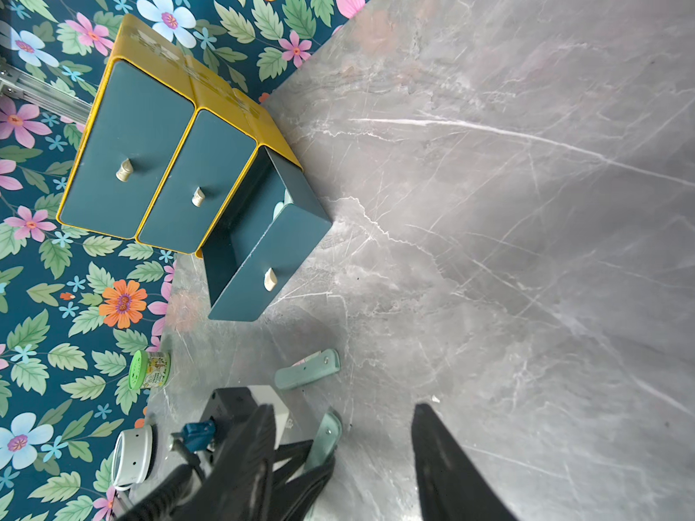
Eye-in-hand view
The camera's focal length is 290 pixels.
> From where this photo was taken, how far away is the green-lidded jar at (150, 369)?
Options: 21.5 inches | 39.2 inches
21.5 inches
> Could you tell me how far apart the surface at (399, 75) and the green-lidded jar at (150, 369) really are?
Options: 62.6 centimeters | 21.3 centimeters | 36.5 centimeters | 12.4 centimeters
62.6 centimeters
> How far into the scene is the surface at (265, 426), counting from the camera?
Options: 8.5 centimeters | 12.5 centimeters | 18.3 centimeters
8.5 centimeters
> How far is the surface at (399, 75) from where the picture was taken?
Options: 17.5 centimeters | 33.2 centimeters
33.2 centimeters
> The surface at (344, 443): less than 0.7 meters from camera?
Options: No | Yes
Yes
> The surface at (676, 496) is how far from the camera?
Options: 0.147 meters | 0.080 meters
0.147 meters
